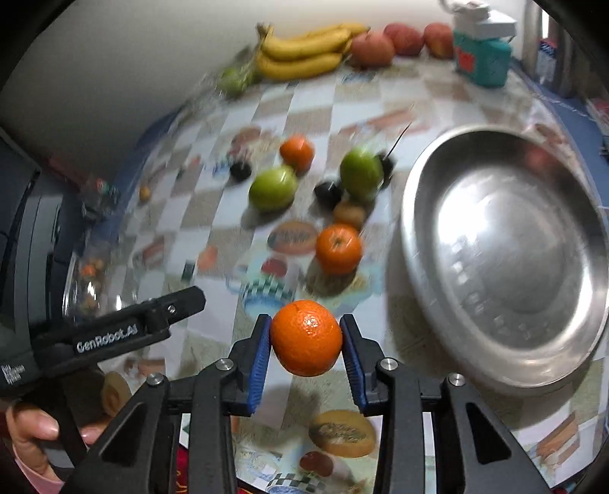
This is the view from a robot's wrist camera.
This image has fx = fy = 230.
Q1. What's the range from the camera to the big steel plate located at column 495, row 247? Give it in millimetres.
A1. 147

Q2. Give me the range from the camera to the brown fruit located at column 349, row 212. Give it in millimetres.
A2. 184

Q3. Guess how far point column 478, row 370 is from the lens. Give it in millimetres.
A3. 102

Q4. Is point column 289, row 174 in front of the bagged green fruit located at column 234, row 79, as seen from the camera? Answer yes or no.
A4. Yes

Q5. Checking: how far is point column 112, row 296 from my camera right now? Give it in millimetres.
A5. 319

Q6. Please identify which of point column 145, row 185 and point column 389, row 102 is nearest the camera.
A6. point column 389, row 102

